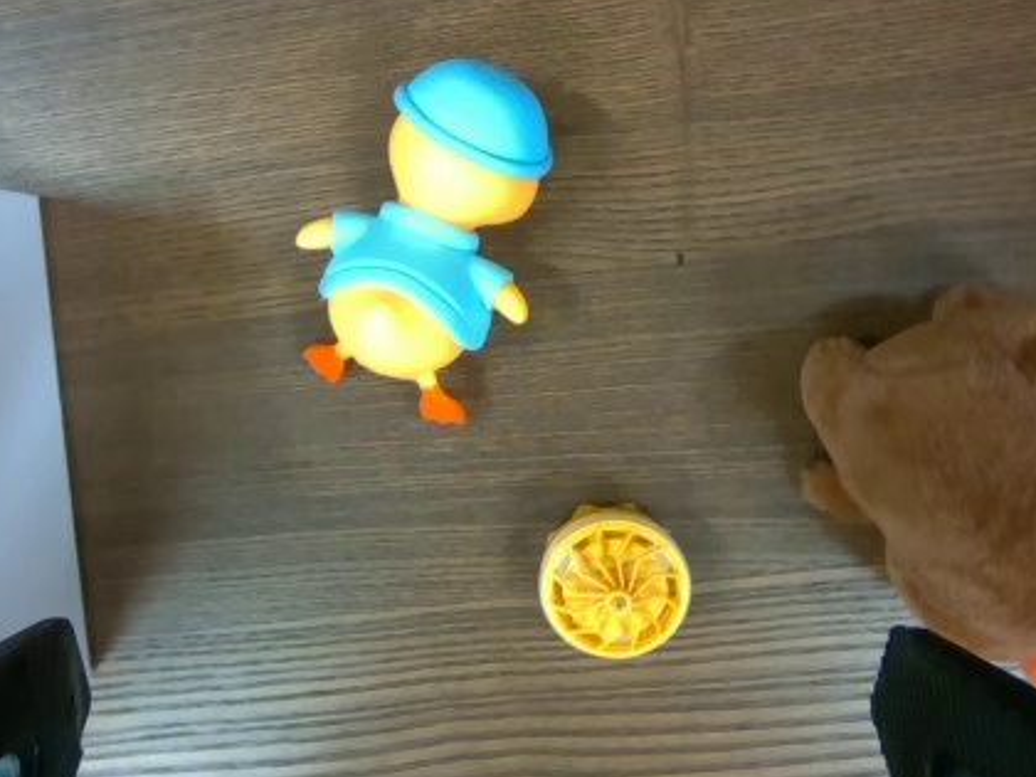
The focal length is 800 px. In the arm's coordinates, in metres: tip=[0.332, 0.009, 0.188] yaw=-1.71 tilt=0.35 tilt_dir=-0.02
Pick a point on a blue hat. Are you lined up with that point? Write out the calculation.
Blue hat: pixel (474, 109)
Where the gripper would land: (511, 416)
Error right in the image ≈ -0.011 m
Error up in the image ≈ 0.099 m
Image right, in the arm's axes = (cos(yaw), sin(yaw)) = (cos(-1.71), sin(-1.71)) = (-0.139, -0.990)
Image up, in the arm's axes = (-sin(yaw), cos(yaw)) = (0.990, -0.139)
Move = error right × image right + error up × image up = -0.011 × (-0.139, -0.990) + 0.099 × (0.990, -0.139) = (0.100, -0.003) m
Goal = tip + move = (0.332, 0.009) + (0.100, -0.003) = (0.432, 0.006) m
Distance to move = √(0.100² + (-0.003)²) = 0.100 m
Lined up (within 0.02 m)? 0.100 ≥ 0.02, so no
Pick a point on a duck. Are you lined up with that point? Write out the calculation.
Duck: pixel (413, 294)
Where the gripper would land: (511, 416)
Error right in the image ≈ -0.029 m
Error up in the image ≈ 0.044 m
Image right, in the arm's axes = (cos(yaw), sin(yaw)) = (cos(-1.71), sin(-1.71)) = (-0.139, -0.990)
Image up, in the arm's axes = (-sin(yaw), cos(yaw)) = (0.990, -0.139)
Move = error right × image right + error up × image up = -0.029 × (-0.139, -0.990) + 0.044 × (0.990, -0.139) = (0.048, 0.023) m
Goal = tip + move = (0.332, 0.009) + (0.048, 0.023) = (0.380, 0.032) m
Distance to move = √(0.048² + 0.023²) = 0.053 m
Lined up (within 0.02 m)? 0.053 ≥ 0.02, so no
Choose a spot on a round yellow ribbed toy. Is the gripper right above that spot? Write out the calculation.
Round yellow ribbed toy: pixel (617, 575)
Where the gripper would land: (511, 416)
Error right in the image ≈ 0.036 m
Error up in the image ≈ -0.049 m
Image right, in the arm's axes = (cos(yaw), sin(yaw)) = (cos(-1.71), sin(-1.71)) = (-0.139, -0.990)
Image up, in the arm's axes = (-sin(yaw), cos(yaw)) = (0.990, -0.139)
Move = error right × image right + error up × image up = 0.036 × (-0.139, -0.990) + (-0.049) × (0.990, -0.139) = (-0.054, -0.029) m
Goal = tip + move = (0.332, 0.009) + (-0.054, -0.029) = (0.278, -0.020) m
Distance to move = √((-0.054)² + (-0.029)²) = 0.061 m
Lined up (within 0.02 m)? 0.061 ≥ 0.02, so no
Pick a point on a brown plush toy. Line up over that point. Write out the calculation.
Brown plush toy: pixel (990, 420)
Where the gripper would land: (511, 416)
Error right in the image ≈ 0.125 m
Error up in the image ≈ 0.013 m
Image right, in the arm's axes = (cos(yaw), sin(yaw)) = (cos(-1.71), sin(-1.71)) = (-0.139, -0.990)
Image up, in the arm's axes = (-sin(yaw), cos(yaw)) = (0.990, -0.139)
Move = error right × image right + error up × image up = 0.125 × (-0.139, -0.990) + 0.013 × (0.990, -0.139) = (-0.005, -0.126) m
Goal = tip + move = (0.332, 0.009) + (-0.005, -0.126) = (0.327, -0.117) m
Distance to move = √((-0.005)² + (-0.126)²) = 0.126 m
Lined up to begin with (within 0.02 m)? 0.126 ≥ 0.02, so no
